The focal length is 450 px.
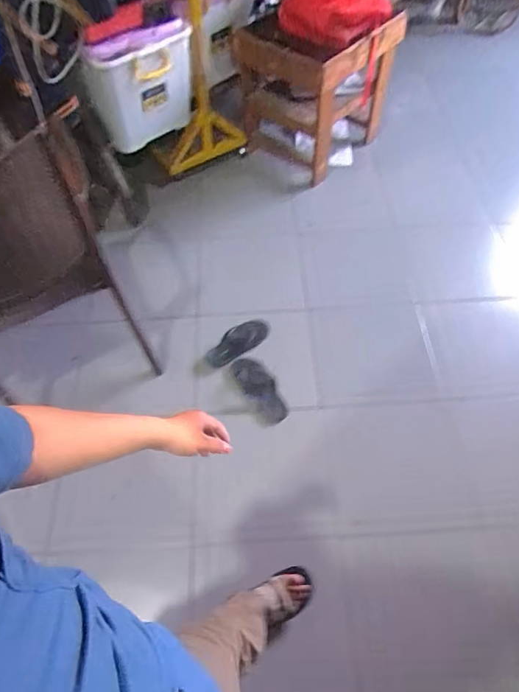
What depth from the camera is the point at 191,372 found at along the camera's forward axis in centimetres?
152.0

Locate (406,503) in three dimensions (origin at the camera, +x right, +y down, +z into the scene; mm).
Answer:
(418, 450, 1245)

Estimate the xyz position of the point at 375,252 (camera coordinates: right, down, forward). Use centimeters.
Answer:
(46.1, -36.4, 183.6)

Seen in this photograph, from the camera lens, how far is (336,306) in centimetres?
176.0

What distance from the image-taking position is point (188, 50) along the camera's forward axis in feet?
5.249

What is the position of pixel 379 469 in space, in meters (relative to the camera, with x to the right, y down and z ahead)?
(0.355, 0.367, 1.308)

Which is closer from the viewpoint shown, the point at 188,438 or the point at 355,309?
the point at 188,438

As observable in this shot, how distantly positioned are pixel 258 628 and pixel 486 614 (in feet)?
2.046

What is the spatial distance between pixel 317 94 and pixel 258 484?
1514mm

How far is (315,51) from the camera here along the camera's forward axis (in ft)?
5.697

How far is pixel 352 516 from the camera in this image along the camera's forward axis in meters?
1.238

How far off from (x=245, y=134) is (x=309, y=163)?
12.51 inches

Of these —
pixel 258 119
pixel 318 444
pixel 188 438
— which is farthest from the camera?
pixel 258 119

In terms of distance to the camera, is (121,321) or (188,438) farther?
(121,321)

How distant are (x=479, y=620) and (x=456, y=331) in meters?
0.957

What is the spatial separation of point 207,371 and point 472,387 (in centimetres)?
87.6

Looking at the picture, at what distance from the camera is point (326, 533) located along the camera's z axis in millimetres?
1219

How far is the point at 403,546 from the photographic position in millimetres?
1178

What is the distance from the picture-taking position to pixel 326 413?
141.0cm

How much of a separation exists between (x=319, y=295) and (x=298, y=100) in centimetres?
81.1

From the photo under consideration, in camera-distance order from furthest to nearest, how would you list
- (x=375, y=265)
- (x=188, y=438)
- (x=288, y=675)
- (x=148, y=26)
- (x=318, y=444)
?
(x=375, y=265), (x=148, y=26), (x=318, y=444), (x=288, y=675), (x=188, y=438)

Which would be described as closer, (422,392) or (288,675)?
(288,675)

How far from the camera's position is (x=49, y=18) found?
1.259 m
